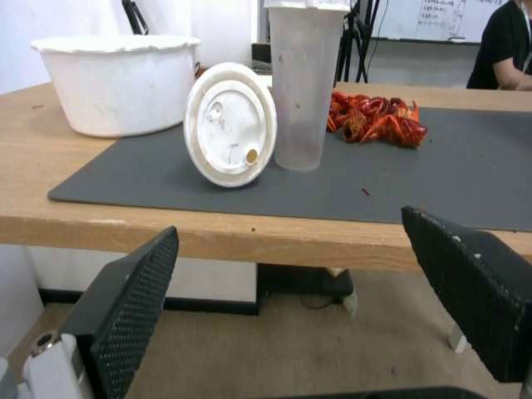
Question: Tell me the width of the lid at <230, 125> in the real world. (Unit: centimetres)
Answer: Something like 8.6 centimetres.

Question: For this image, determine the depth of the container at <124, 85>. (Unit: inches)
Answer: 13.5 inches from the camera.

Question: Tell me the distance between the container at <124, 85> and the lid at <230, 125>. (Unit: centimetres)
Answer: Looks like 18.5 centimetres.

